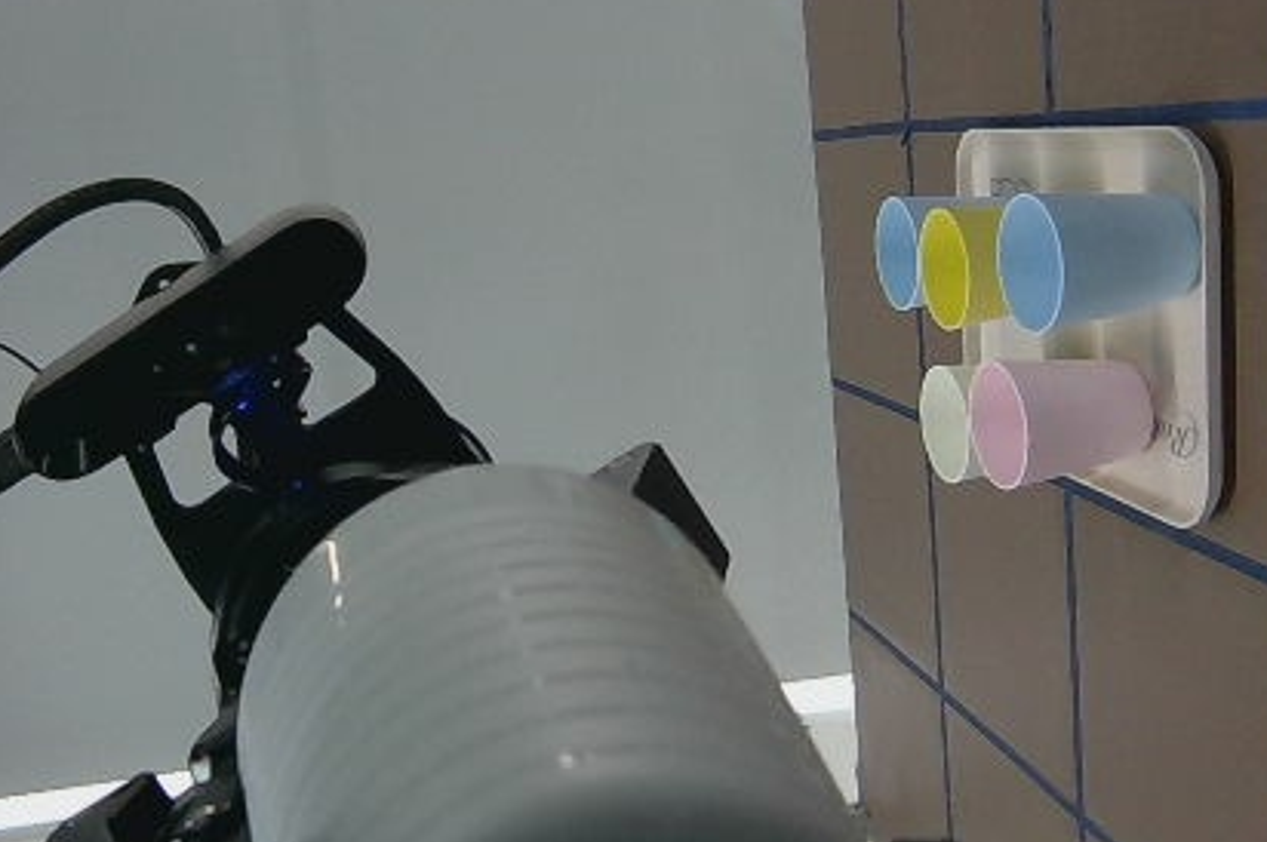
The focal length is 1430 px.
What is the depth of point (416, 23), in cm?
226.9
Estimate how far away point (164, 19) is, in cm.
225.3
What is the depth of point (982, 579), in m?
1.100
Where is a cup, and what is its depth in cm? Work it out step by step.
Position in the image: (1084, 259)
Opposite edges: (1099, 195), (1099, 318)
Size in the image = 318 − 195 = 123 px
Actual size ≈ 6.5 cm
Distance = focal length × actual size / size in the image = 1430 × 6.5 / 123 = 75.6 cm
